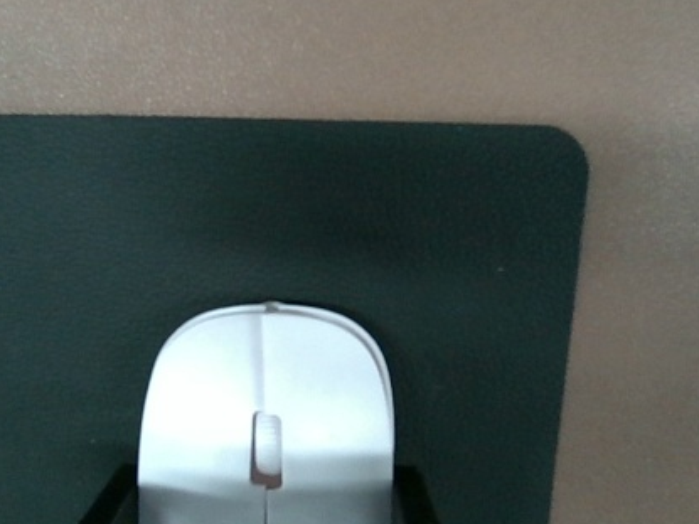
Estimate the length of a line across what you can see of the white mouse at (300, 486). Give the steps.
Real span ~ 5.5 cm
Endpoints: (140, 486), (391, 486)
Span in pixels = 391 - 140 = 251 px
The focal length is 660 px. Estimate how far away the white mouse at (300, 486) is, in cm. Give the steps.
Depth = focal length * real span / span in pixels = 660 * 5.5 / 251 = 14.5 cm
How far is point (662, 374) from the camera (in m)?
0.159
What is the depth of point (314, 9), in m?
0.142
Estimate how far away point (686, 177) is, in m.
0.148
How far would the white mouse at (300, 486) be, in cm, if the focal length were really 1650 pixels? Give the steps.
Depth = focal length * real span / span in pixels = 1650 * 5.5 / 251 = 36.2 cm
